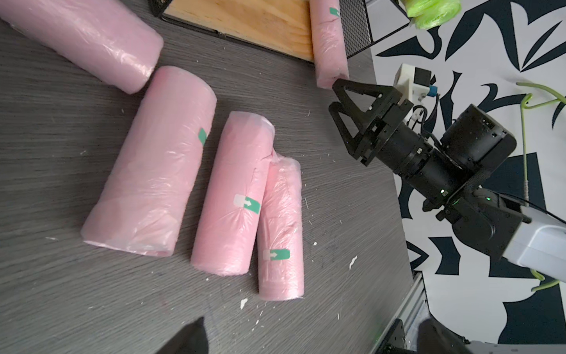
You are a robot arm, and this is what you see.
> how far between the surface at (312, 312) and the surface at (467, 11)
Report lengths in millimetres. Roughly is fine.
705
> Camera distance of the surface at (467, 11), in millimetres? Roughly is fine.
591
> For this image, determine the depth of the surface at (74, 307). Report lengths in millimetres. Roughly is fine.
181
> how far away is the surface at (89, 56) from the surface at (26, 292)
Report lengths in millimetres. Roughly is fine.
143
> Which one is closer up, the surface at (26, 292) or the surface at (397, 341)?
surface at (26, 292)
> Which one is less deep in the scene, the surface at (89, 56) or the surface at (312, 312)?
surface at (89, 56)
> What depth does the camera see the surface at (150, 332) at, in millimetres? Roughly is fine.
209
